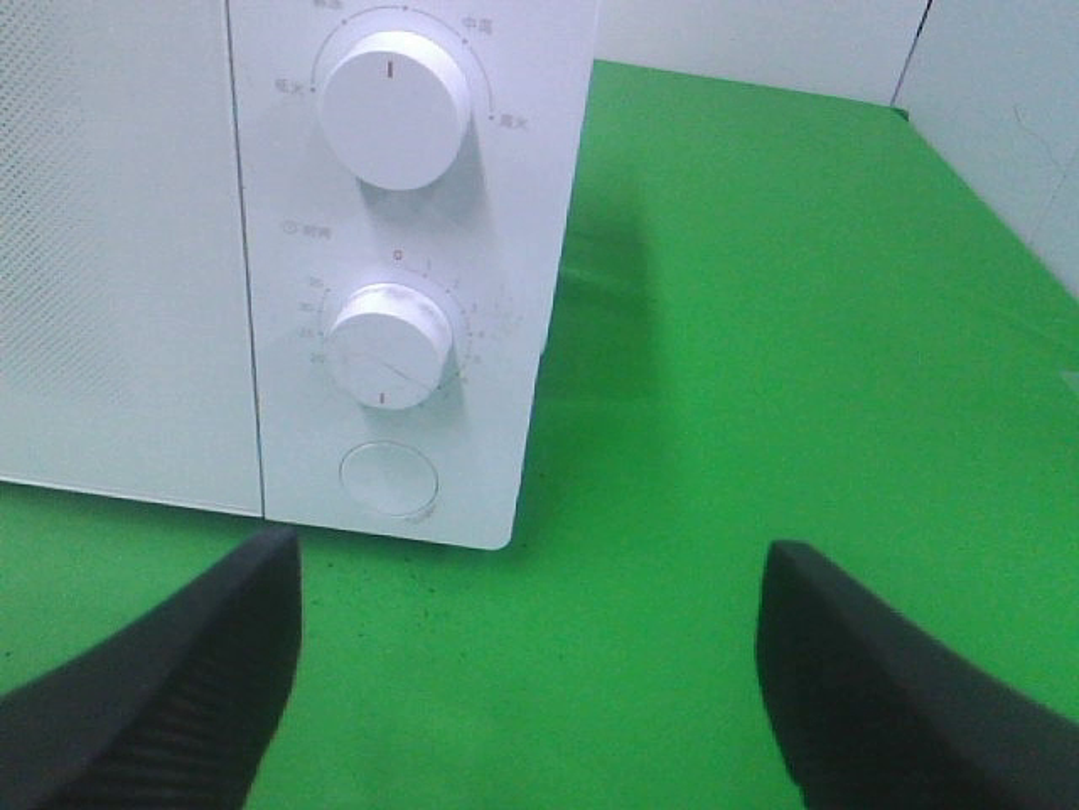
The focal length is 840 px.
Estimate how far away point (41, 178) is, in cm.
25.2
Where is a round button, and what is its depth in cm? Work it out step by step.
Location: (388, 476)
Opposite edges: (341, 480), (437, 480)
Size in the image = 437 − 341 = 96 px
True size ≈ 3.5 cm
Depth = focal length × true size / size in the image = 840 × 3.5 / 96 = 30.6 cm
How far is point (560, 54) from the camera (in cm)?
22.1
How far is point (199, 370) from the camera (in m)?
0.284
